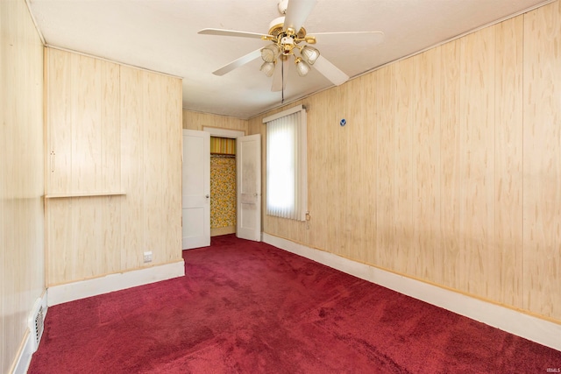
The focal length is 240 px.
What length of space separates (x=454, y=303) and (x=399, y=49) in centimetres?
264

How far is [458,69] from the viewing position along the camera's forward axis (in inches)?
91.3

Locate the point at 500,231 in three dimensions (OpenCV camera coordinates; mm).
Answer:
(1917, 390, 2111)

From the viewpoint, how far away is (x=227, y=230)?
18.8ft

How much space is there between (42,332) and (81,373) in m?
0.79

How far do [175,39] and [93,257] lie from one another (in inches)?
98.6

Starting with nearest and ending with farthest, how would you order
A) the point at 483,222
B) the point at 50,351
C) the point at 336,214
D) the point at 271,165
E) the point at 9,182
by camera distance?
the point at 9,182 → the point at 50,351 → the point at 483,222 → the point at 336,214 → the point at 271,165

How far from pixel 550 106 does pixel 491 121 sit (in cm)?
35

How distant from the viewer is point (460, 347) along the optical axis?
6.15 ft

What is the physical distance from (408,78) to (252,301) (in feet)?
9.82

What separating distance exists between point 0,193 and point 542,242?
11.9 ft

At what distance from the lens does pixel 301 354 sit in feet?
5.89

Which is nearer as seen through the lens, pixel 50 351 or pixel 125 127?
pixel 50 351

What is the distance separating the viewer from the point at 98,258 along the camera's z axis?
9.02ft

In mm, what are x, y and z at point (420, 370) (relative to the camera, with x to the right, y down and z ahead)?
(950, 1245, 1644)

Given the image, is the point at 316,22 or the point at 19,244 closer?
the point at 19,244

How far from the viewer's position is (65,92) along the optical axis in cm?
256

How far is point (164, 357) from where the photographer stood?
1761mm

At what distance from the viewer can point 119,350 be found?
1831mm

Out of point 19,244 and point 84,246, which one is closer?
point 19,244

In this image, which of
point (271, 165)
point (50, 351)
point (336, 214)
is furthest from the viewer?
point (271, 165)

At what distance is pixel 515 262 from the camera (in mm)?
2037

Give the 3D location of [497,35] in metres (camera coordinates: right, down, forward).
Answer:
(1.88, -1.32, 2.10)
